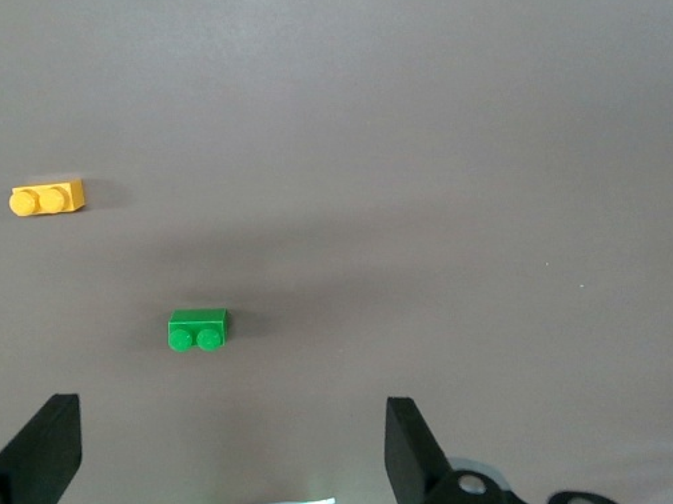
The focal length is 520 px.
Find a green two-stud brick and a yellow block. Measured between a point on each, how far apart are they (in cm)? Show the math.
Green two-stud brick: pixel (200, 327), depth ≈ 57.5 cm
Yellow block: pixel (60, 196), depth ≈ 53.8 cm
Gap in the image plane ≈ 20.2 cm
Depth gap = 57.5 - 53.8 = 3.7 cm
Distance = sqrt(gap in the image plane^2 + depth gap^2) = sqrt(20.2^2 + 3.7^2) = 20.5 cm
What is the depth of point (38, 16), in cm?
55.1
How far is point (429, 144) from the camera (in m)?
0.584
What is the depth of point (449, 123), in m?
0.579
